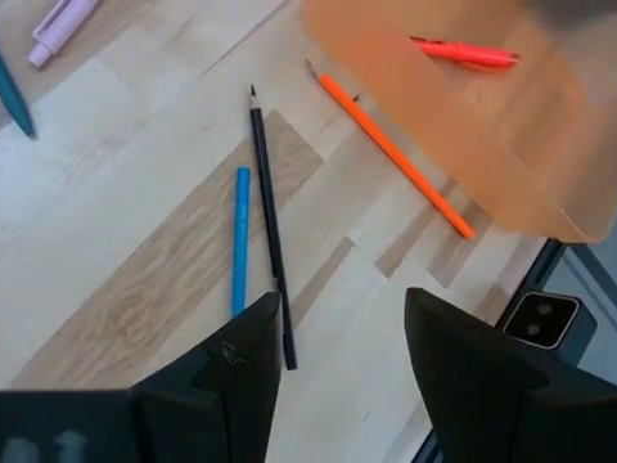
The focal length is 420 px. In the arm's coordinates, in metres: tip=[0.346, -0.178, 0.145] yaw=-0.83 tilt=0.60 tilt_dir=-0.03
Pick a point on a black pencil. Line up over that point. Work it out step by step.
Black pencil: at (271, 232)
Where the gripper would land: (214, 284)
Offset right in the image ≈ 0.033 m
Offset up in the image ≈ 0.031 m
Image right, in the arm's axes = (cos(yaw), sin(yaw)) = (cos(-0.83), sin(-0.83)) = (0.675, -0.738)
Image up, in the arm's axes = (-sin(yaw), cos(yaw)) = (0.738, 0.675)
Move = offset right · image right + offset up · image up = 0.033 · (0.675, -0.738) + 0.031 · (0.738, 0.675) = (0.045, -0.003) m
Goal = tip + move = (0.346, -0.178) + (0.045, -0.003) = (0.391, -0.181) m
Length of the move = √(0.045² + (-0.003)²) = 0.045 m
Lined up before moving (within 0.02 m)? 0.045 ≥ 0.02, so no
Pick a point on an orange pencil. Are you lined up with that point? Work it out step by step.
Orange pencil: at (391, 151)
Where the gripper would land: (214, 284)
Offset right in the image ≈ 0.118 m
Offset up in the image ≈ 0.089 m
Image right, in the arm's axes = (cos(yaw), sin(yaw)) = (cos(-0.83), sin(-0.83)) = (0.675, -0.738)
Image up, in the arm's axes = (-sin(yaw), cos(yaw)) = (0.738, 0.675)
Move = offset right · image right + offset up · image up = 0.118 · (0.675, -0.738) + 0.089 · (0.738, 0.675) = (0.145, -0.027) m
Goal = tip + move = (0.346, -0.178) + (0.145, -0.027) = (0.491, -0.205) m
Length of the move = √(0.145² + (-0.027)²) = 0.147 m
Lined up (within 0.02 m)? 0.147 ≥ 0.02, so no
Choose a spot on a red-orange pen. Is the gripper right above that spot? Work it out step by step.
Red-orange pen: at (468, 52)
Where the gripper would land: (214, 284)
Offset right in the image ≈ 0.182 m
Offset up in the image ≈ 0.168 m
Image right, in the arm's axes = (cos(yaw), sin(yaw)) = (cos(-0.83), sin(-0.83)) = (0.675, -0.738)
Image up, in the arm's axes = (-sin(yaw), cos(yaw)) = (0.738, 0.675)
Move = offset right · image right + offset up · image up = 0.182 · (0.675, -0.738) + 0.168 · (0.738, 0.675) = (0.247, -0.021) m
Goal = tip + move = (0.346, -0.178) + (0.247, -0.021) = (0.593, -0.199) m
Length of the move = √(0.247² + (-0.021)²) = 0.248 m
Lined up (within 0.02 m)? 0.248 ≥ 0.02, so no
